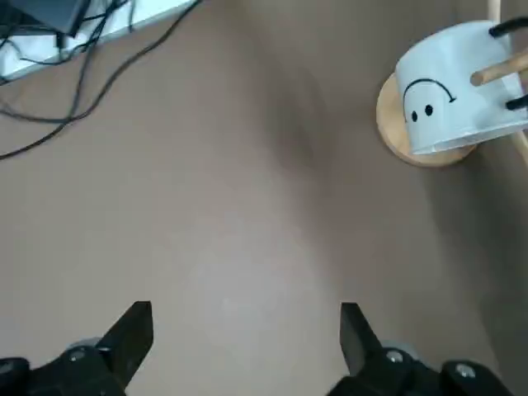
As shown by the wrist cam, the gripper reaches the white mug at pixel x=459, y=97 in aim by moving up.
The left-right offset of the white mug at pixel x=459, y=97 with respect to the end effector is 158 mm to the right.
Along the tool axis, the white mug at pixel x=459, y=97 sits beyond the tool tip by 110 mm.
